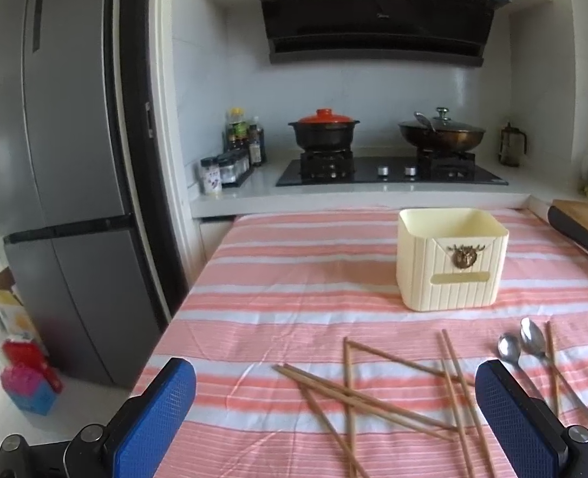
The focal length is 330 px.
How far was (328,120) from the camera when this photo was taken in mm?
1078

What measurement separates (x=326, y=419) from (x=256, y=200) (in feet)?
2.325

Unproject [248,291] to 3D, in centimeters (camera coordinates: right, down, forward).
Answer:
(-8.2, 9.2, 58.9)

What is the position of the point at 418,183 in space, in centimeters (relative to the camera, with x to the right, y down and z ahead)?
(37.7, -17.7, 96.9)

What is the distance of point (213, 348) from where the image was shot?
1.499 feet

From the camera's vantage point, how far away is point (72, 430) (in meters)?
1.070

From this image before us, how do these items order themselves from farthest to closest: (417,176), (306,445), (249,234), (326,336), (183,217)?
(417,176)
(183,217)
(249,234)
(326,336)
(306,445)

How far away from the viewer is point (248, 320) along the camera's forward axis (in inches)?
20.10

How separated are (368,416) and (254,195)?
2.424 ft

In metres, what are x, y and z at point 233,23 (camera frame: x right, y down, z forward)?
(-0.298, -0.963, 1.257)

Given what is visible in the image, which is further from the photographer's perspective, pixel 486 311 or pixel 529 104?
pixel 529 104

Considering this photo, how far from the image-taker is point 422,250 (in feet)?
1.472

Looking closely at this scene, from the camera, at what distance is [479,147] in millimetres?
1339

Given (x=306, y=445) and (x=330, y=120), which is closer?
(x=306, y=445)

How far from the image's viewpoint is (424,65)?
48.92 inches

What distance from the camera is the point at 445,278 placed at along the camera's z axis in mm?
459

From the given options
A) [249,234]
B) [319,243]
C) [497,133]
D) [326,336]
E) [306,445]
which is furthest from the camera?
[497,133]

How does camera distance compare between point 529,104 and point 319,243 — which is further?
point 529,104

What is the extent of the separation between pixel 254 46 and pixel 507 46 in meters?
1.152

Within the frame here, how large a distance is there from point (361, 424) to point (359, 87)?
133.9cm

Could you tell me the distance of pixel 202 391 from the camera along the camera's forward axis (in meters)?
0.379

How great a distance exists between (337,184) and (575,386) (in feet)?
2.736

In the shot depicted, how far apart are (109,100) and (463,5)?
1.269m
